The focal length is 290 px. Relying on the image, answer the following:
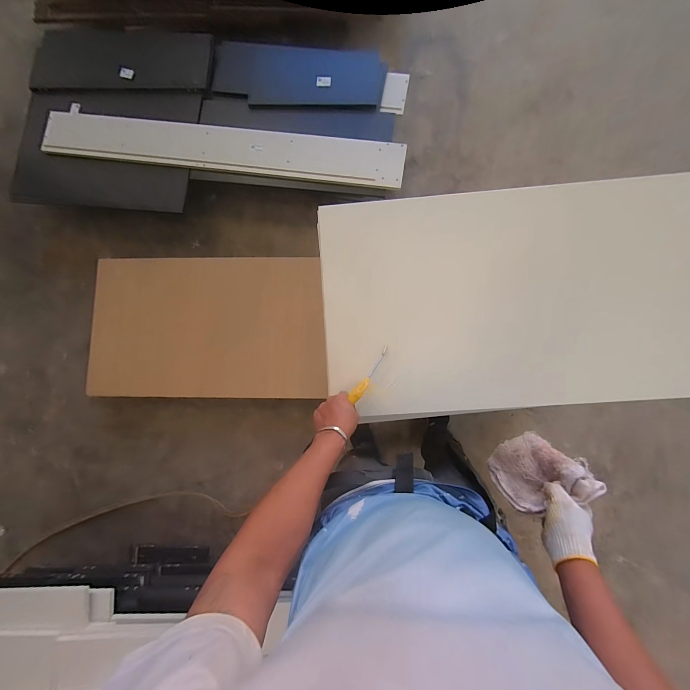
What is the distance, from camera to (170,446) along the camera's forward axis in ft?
4.367

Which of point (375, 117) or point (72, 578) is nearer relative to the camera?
point (72, 578)

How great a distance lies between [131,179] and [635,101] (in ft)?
7.150

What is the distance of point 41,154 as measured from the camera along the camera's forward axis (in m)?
1.273

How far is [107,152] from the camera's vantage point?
1.279m

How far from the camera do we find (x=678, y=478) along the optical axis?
47.00 inches

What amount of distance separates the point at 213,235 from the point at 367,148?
798mm

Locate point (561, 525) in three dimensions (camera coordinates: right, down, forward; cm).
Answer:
(34.7, 28.8, 46.9)

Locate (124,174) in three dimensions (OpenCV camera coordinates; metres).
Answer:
(-0.958, -0.742, 1.276)

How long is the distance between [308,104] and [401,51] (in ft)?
1.902

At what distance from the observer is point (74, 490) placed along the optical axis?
4.393ft

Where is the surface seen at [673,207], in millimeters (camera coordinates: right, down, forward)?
(768, -320, 686)

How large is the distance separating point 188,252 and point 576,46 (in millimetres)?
1954

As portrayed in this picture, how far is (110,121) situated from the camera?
4.209 ft

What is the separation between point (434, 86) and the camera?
52.57 inches

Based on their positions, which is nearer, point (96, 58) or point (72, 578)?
point (72, 578)

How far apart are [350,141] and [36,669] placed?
6.922 feet

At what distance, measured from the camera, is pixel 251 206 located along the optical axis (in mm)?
1364

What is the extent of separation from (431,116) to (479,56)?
353 millimetres

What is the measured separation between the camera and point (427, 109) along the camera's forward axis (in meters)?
1.350

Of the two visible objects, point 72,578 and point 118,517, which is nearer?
point 72,578
